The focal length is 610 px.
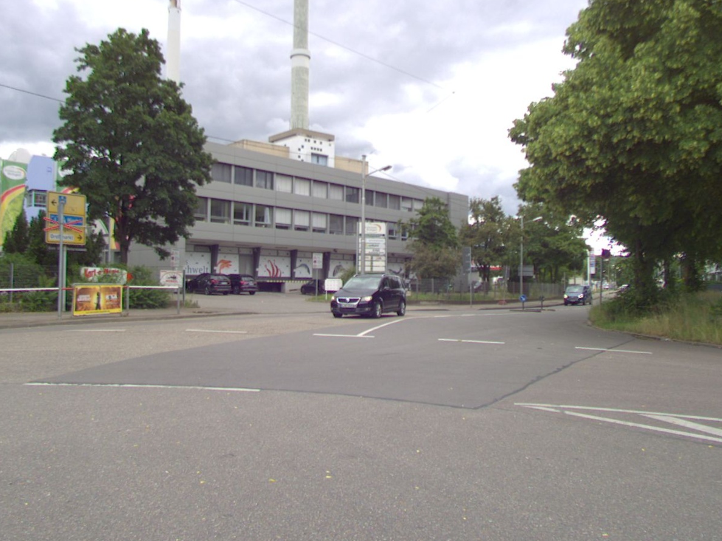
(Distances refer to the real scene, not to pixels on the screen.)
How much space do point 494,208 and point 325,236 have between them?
1666 cm

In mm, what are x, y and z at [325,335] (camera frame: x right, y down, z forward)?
(-903, 1542, 14830)

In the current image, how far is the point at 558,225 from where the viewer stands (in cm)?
7531

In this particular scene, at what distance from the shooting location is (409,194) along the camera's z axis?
237 feet

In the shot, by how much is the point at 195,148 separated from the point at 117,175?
348 cm

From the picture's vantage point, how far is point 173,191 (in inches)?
1127

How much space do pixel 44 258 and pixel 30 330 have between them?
24.0ft

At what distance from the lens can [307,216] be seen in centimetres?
5952

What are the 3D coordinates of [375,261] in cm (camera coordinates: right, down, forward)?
(91, -60, 4155)

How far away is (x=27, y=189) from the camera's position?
3393 centimetres

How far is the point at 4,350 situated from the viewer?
10429 mm

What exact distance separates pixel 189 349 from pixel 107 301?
28.0ft

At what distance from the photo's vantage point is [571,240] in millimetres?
81836

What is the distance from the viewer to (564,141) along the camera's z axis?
16.5m

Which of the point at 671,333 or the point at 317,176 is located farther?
the point at 317,176

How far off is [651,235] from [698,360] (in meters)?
15.5

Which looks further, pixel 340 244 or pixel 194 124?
pixel 340 244

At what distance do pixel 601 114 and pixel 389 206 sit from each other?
53.8 metres

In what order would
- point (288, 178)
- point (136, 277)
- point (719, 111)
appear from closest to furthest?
point (719, 111) → point (136, 277) → point (288, 178)

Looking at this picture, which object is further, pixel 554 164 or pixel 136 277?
pixel 136 277

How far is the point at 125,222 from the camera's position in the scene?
84.6 feet

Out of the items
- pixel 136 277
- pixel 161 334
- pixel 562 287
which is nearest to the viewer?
pixel 161 334

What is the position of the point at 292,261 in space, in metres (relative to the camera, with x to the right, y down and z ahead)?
(-6.98, -0.92, 61.32)
